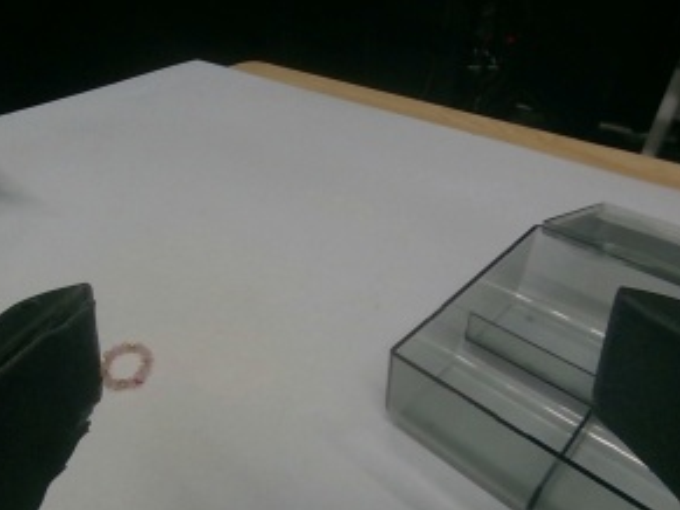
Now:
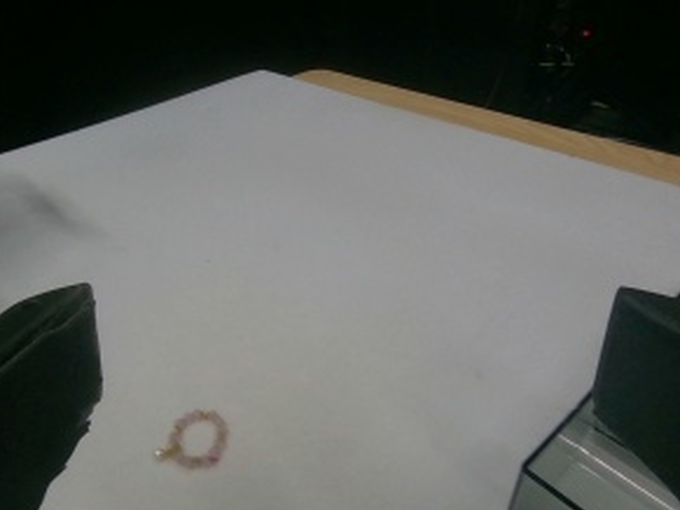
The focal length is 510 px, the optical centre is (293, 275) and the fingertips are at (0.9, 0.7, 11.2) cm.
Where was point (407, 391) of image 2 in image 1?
[313, 323]
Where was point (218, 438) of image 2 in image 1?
[143, 365]
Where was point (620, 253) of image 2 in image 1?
[508, 213]
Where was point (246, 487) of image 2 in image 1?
[167, 401]
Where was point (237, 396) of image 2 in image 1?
[161, 331]
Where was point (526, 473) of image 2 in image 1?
[396, 356]
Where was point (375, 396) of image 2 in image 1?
[284, 327]
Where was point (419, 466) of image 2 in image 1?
[320, 378]
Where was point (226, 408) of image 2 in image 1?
[151, 341]
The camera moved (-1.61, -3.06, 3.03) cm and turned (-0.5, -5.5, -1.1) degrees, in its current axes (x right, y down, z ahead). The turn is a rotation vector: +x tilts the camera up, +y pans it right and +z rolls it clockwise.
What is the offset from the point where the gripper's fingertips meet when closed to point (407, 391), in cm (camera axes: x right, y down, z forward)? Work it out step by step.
In image 1: (313, 323)
Lens distortion: small
With the camera's turn undone = (313, 323) rotated by (0.5, 5.5, 1.1) degrees = (361, 320)
Disparity in y = 320 - 391 = -71 px
Pixels from centre = 320 - 275 = 45 px
Depth = (focal length * move down - pixels from centre * move ahead) / disparity = (510 * (-3.06) - 45 * 3.03) / (-71) = (-1560.6 - 136.35) / (-71) = -1696.95 / (-71) = 23.9 cm
Right of the camera = (x - centre x) * depth / focal length = (407 - 293) * 23.9 / 510 = 5.3 cm
Down from the camera = (y - centre y) * depth / focal length = (391 - 275) * 23.9 / 510 = 5.4 cm
From the fingertips = (right, down, depth) - fingertips = (5.3, 5.4, 23.9) - (0.9, 0.7, 11.2) = (4.4, 4.7, 12.7) cm
Is that point where the fingertips would close? no
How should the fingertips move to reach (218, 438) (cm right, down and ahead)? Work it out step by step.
In image 1: (143, 365)
Lens distortion: small
With the camera's turn undone = (143, 365) rotated by (0.5, 5.5, 1.1) degrees = (193, 356)
Disparity in y = 356 - 438 = -82 px
Pixels from centre = 356 - 275 = 81 px
Depth = (focal length * move down - pixels from centre * move ahead) / disparity = (510 * (-3.06) - 81 * 3.03) / (-82) = (-1560.6 - 245.43) / (-82) = -1806.03 / (-82) = 22.0 cm
Right of the camera = (x - centre x) * depth / focal length = (218 - 293) * 22.0 / 510 = -3.2 cm
Down from the camera = (y - centre y) * depth / focal length = (438 - 275) * 22.0 / 510 = 7.0 cm
From the fingertips = (right, down, depth) - fingertips = (-3.2, 7.0, 22.0) - (0.9, 0.7, 11.2) = (-4.1, 6.3, 10.8) cm
Is that point where the fingertips would close? no
